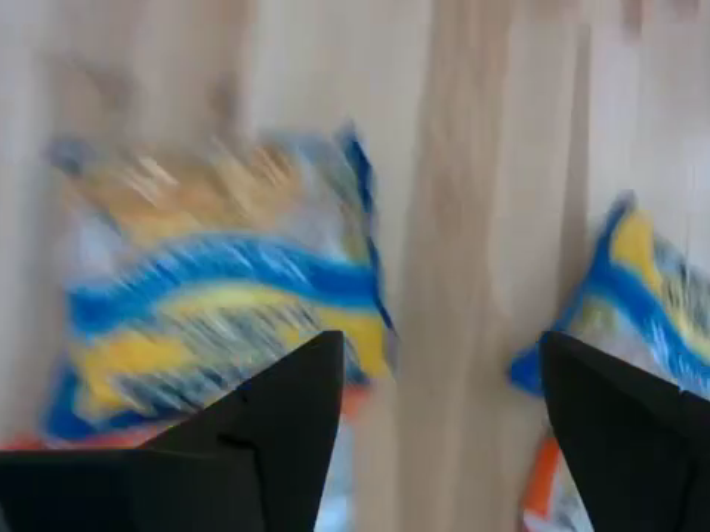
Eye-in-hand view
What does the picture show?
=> A blurry view past two black gripper fingers shows blue and yellow packets, with some orange-red and white items partly in view, on a light wooden surface.
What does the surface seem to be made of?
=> It seems to be made of light wood, or something with a wood-grain look.
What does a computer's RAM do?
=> It temporarily holds the data and programs the computer is currently using.
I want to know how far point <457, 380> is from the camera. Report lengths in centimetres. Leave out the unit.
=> 30.3
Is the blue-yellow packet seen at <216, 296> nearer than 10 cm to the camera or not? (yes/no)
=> No.
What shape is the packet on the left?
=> It is roughly rectangular, like a small pillow.
